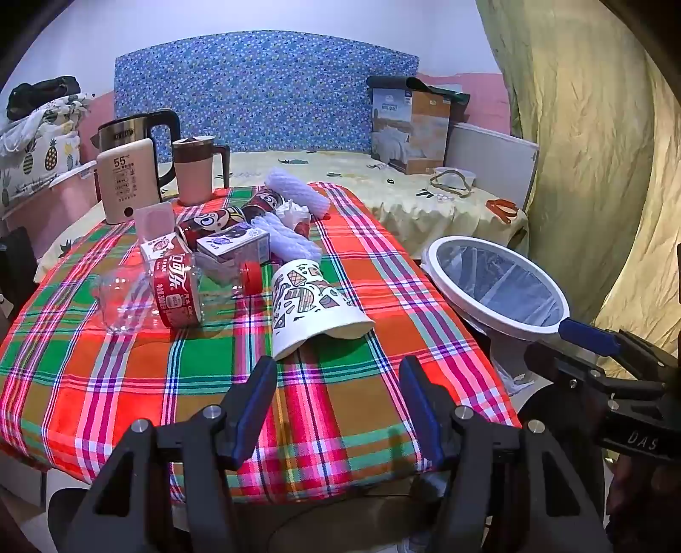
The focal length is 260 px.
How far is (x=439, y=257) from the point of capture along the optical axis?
385 millimetres

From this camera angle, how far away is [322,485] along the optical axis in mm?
120

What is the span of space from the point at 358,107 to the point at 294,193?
1408mm

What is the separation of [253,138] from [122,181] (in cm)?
115.2

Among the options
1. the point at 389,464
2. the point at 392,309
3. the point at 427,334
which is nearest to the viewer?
the point at 389,464

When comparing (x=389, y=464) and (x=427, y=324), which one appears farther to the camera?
(x=427, y=324)

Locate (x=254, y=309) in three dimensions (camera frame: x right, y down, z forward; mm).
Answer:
(-73, 13, 228)

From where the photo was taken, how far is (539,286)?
345mm

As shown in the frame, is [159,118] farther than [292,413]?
Yes

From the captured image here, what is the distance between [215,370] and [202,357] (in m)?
0.017

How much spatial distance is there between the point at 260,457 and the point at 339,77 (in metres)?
1.737

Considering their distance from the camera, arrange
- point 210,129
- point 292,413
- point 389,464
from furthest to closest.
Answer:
point 210,129 → point 292,413 → point 389,464

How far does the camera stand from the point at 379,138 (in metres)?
1.378

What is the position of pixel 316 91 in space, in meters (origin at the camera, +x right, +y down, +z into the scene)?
(-0.112, -1.190, 1.191)

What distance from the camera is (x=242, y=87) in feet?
3.425

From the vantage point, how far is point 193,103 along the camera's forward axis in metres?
0.996

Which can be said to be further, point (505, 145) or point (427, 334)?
point (505, 145)

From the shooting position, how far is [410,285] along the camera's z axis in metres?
0.281

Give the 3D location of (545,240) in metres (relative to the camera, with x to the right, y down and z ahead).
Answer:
(0.884, -0.230, 0.827)

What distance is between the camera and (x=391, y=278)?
29.2 centimetres

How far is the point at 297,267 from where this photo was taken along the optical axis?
21.9cm

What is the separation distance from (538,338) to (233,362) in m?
0.308

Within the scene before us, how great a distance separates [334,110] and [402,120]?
44.2 cm
